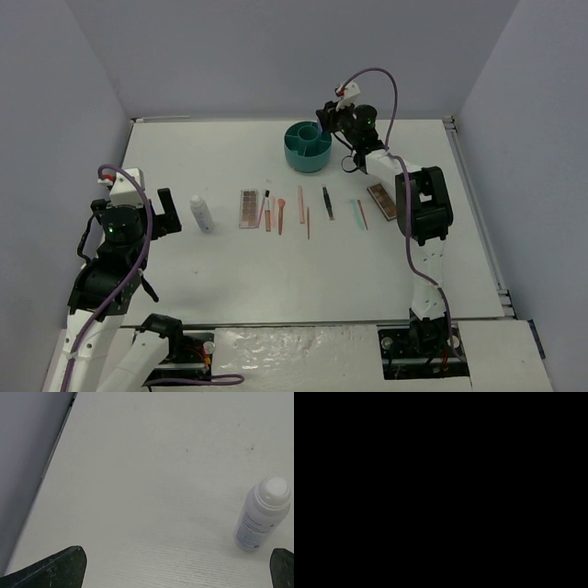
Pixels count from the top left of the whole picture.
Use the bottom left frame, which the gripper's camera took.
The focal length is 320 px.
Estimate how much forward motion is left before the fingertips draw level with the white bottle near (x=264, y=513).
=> 102 mm from the fingertips.
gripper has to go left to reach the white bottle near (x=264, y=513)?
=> No.
